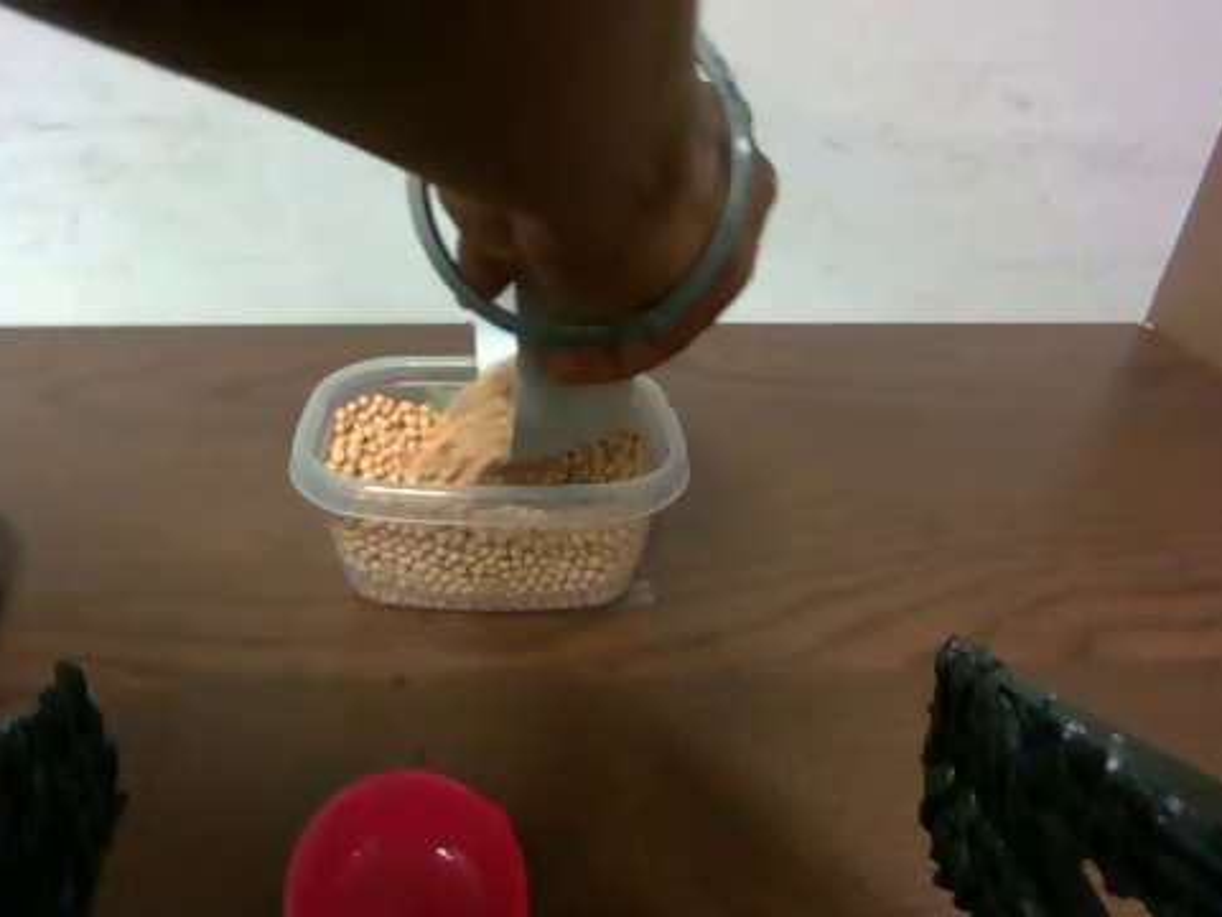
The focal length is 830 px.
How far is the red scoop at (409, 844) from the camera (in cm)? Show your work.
True span ≈ 5.9 cm
Opposite edges: (299, 844), (515, 844)
Span in pixels = 515 − 299 = 216 px
Depth = focal length × true span ÷ span in pixels = 830 × 5.9 ÷ 216 = 22.7 cm
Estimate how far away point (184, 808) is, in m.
0.27
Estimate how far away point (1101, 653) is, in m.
0.34
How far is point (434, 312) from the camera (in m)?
0.60
